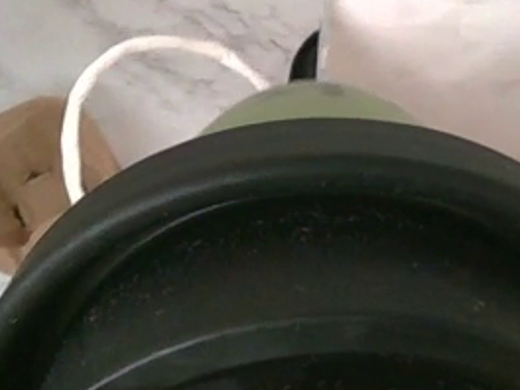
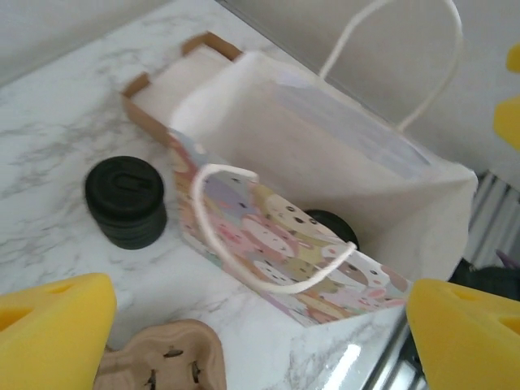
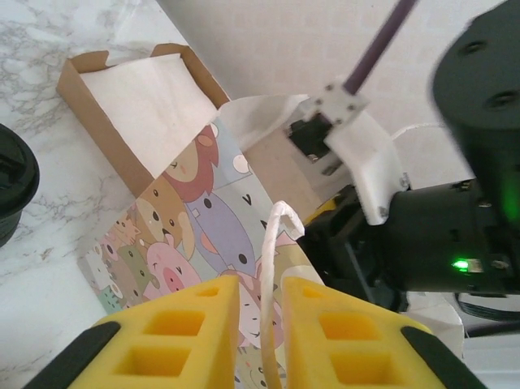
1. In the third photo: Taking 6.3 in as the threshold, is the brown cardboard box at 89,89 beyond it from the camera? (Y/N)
Y
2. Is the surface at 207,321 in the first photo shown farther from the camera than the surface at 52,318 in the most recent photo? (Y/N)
N
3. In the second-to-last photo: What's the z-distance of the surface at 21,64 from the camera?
21.0 in
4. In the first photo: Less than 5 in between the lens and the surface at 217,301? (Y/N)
Y
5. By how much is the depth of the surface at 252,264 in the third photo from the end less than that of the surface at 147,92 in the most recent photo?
14.8 in
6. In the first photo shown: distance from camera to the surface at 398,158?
3.1 in
